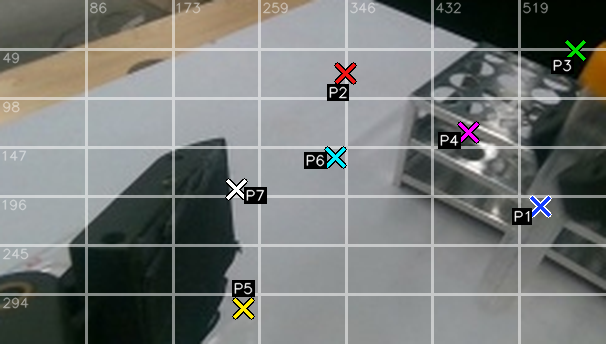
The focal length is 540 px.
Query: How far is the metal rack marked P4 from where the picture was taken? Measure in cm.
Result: 32.8
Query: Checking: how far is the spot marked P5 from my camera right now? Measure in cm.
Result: 28.6
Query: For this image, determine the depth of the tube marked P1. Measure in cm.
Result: 17.1
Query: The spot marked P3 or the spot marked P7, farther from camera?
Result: spot marked P3
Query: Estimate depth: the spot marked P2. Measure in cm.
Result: 47.7
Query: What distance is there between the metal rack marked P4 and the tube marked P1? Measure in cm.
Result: 16.4
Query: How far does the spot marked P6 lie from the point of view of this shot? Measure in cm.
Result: 38.5
